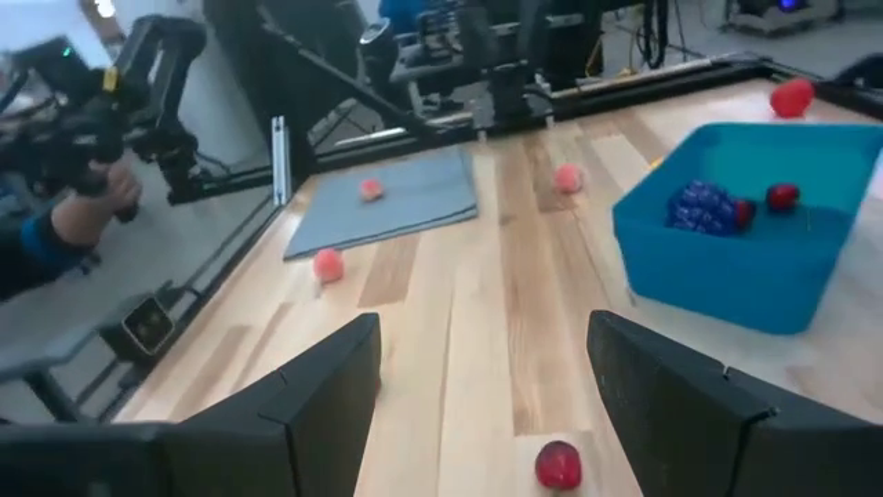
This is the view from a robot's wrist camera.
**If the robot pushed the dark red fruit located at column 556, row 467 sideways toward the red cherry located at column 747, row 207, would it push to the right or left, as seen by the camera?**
Right.

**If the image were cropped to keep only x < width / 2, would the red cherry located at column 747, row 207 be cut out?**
Yes.

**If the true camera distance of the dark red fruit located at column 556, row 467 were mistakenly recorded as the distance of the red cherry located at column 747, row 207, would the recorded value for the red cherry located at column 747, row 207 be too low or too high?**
Too low.

